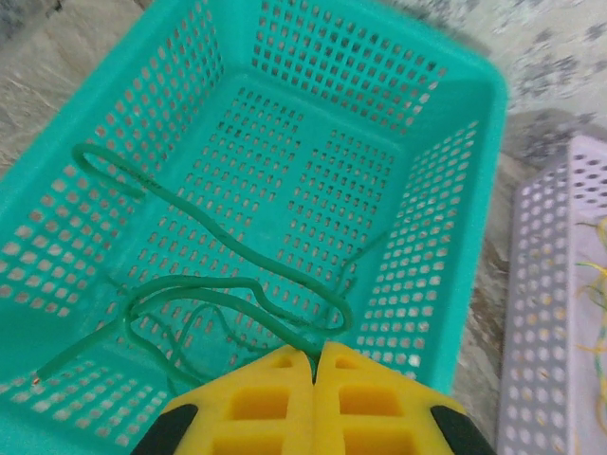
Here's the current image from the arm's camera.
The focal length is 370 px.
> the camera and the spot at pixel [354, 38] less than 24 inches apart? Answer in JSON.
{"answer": true}
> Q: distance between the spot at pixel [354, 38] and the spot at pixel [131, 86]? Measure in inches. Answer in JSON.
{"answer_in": 7.1}
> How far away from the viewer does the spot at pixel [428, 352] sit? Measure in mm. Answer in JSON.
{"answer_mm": 215}
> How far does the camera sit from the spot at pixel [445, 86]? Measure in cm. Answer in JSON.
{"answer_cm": 31.7}
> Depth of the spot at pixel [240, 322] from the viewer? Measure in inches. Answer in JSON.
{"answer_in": 11.3}
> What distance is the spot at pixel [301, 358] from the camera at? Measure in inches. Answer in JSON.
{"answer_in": 3.2}
